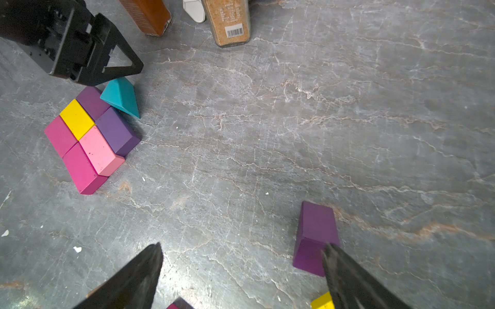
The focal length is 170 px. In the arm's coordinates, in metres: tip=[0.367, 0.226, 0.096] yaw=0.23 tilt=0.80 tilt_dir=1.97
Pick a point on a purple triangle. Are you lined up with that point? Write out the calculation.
Purple triangle: pixel (316, 232)
Going straight down, the gripper lands at: (257, 235)
Offset right in the picture ≈ 0.052 m
Offset up in the picture ≈ 0.006 m
Picture right, in the arm's axes = (cos(yaw), sin(yaw)) = (cos(0.23), sin(0.23)) = (0.974, 0.228)
Picture up, in the arm's axes = (-sin(yaw), cos(yaw)) = (-0.228, 0.974)
Move = offset right × picture right + offset up × picture up = 0.052 × (0.974, 0.228) + 0.006 × (-0.228, 0.974) = (0.049, 0.018) m
New position = tip + move = (0.367, 0.226) + (0.049, 0.018) = (0.416, 0.244) m
Length of the move = √(0.049² + 0.018²) = 0.052 m
Lined up (within 0.02 m)? 0.052 ≥ 0.02, so no
